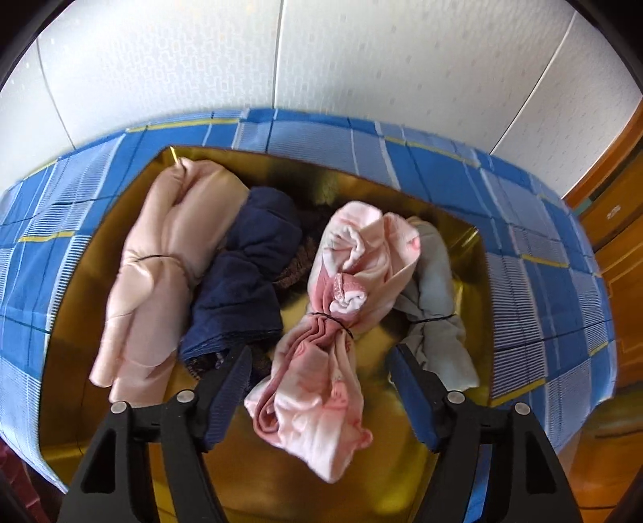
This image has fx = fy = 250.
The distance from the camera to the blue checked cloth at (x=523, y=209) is twenty-nine centimetres.
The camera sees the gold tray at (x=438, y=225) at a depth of eighteen centimetres.
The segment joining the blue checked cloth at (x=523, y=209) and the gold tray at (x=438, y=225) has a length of twenty-six centimetres.
